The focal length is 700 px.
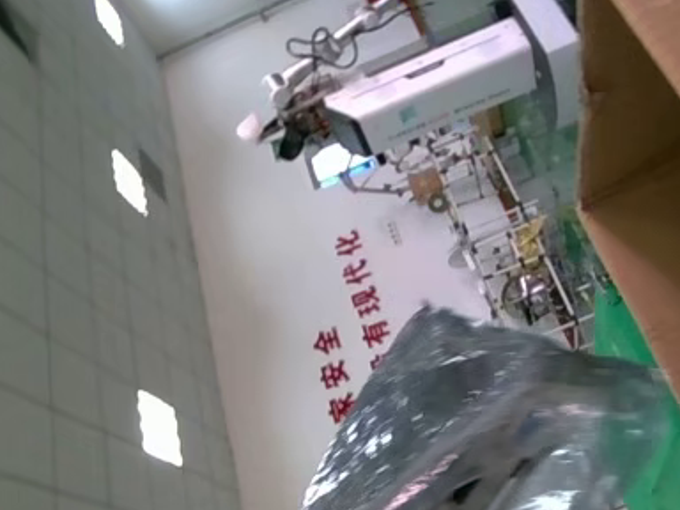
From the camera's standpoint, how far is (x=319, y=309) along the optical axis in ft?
23.29

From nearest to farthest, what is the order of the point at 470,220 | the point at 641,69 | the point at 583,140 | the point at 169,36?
1. the point at 641,69
2. the point at 583,140
3. the point at 470,220
4. the point at 169,36

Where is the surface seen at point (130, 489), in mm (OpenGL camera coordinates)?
(-1556, -1744, -5116)

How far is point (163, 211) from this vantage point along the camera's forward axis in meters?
7.49

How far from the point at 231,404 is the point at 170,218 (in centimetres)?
212.7

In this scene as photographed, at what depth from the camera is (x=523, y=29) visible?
2.91 metres

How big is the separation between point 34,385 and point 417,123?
123.89 inches

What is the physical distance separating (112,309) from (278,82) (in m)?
3.38

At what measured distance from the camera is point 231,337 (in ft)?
23.98

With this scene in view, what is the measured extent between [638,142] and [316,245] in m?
7.00

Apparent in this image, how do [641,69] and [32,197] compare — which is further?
[32,197]

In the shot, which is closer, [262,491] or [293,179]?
[262,491]

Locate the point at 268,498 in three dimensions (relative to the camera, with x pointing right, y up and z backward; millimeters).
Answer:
(-678, -2309, -6486)

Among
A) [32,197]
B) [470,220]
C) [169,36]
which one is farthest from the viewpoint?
[169,36]

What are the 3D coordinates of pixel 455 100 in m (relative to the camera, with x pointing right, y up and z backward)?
(0.503, 0.667, -3.023)

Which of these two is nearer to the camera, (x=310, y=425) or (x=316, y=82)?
(x=316, y=82)

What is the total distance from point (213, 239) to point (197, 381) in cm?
179.5

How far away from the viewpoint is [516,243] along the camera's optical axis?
5.57 m

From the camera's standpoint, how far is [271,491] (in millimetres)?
6497

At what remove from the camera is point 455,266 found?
671.5 centimetres

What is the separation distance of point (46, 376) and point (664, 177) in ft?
16.04

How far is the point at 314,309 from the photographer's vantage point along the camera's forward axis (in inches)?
280.13

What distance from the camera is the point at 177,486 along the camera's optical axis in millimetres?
5716
